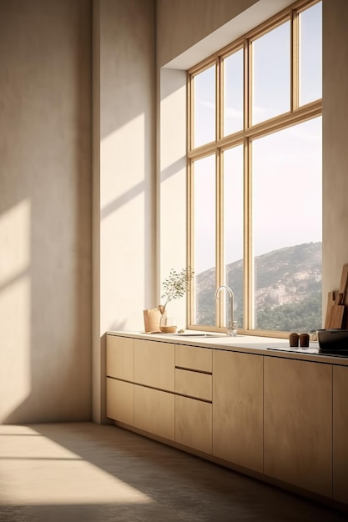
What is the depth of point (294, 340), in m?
4.97
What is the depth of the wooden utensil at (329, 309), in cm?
510.4
